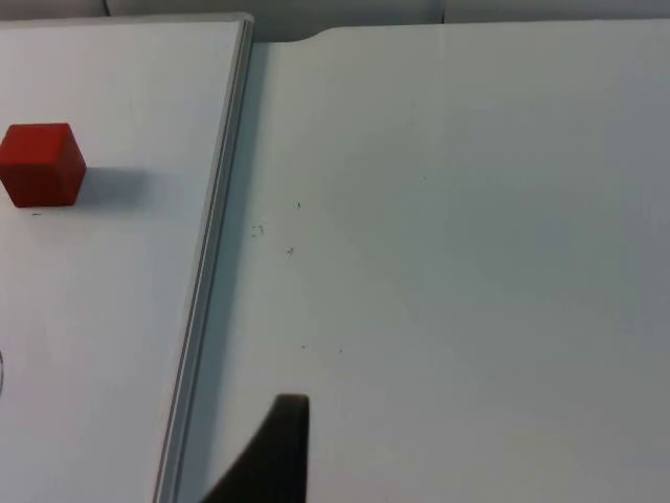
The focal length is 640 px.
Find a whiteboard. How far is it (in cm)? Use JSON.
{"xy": [101, 280], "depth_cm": 50.0}
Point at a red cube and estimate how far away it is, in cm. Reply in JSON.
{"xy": [43, 167], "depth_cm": 51.6}
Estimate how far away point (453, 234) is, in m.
0.528
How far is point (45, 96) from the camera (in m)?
0.664
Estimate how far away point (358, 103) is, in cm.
65.3
